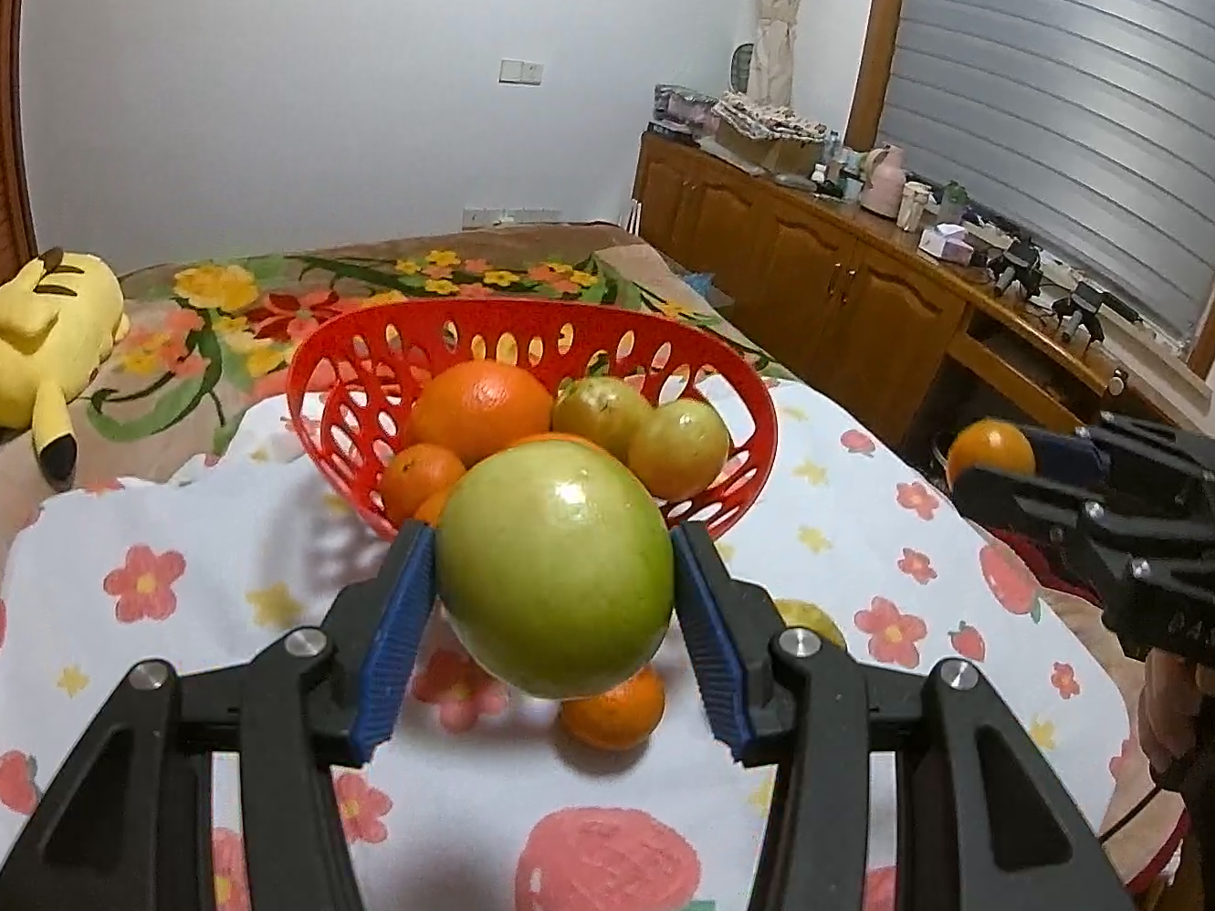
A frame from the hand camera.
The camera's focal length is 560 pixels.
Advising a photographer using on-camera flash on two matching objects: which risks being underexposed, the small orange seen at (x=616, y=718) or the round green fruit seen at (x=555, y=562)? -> the small orange
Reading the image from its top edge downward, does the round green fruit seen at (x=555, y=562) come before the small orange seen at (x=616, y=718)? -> yes
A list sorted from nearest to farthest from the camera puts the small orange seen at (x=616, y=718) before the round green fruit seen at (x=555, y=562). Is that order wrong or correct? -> wrong
